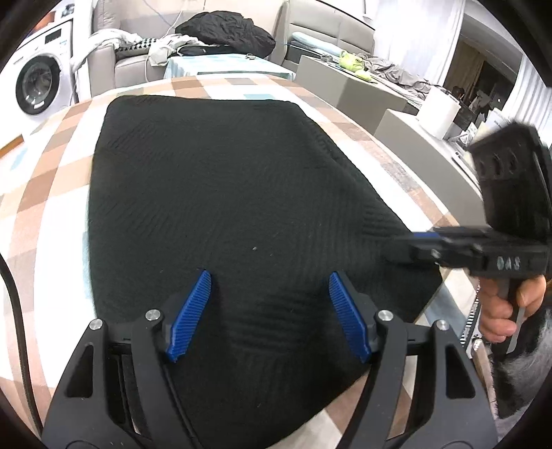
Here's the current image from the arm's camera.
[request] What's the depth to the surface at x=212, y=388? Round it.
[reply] That's 4 in.
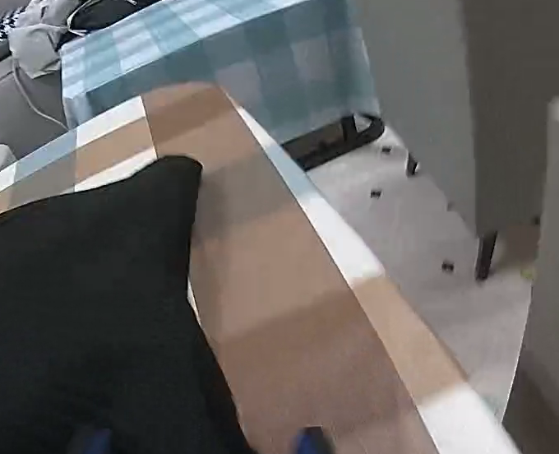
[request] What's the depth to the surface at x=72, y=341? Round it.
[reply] That's 9 in.
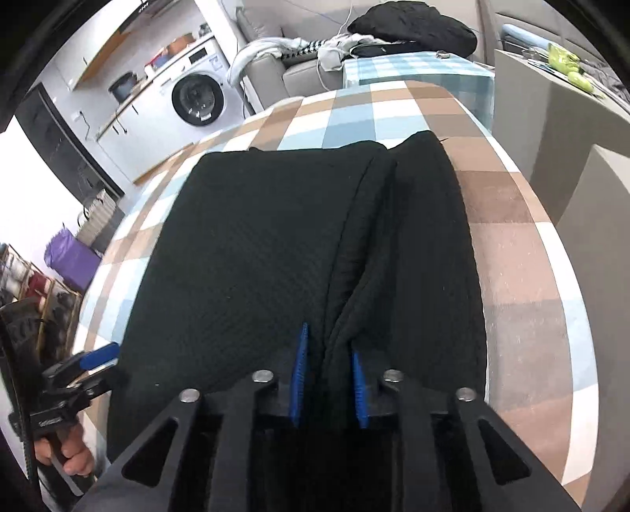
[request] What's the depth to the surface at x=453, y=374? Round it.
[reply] That's 4 in.
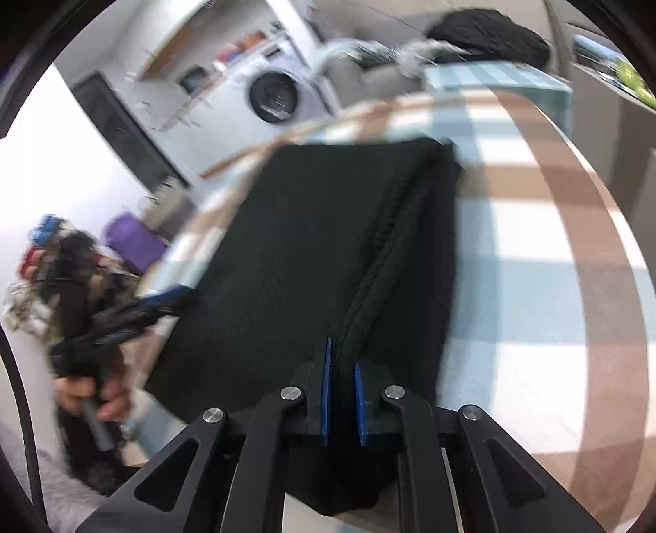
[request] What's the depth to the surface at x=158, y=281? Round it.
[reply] That's 14 in.
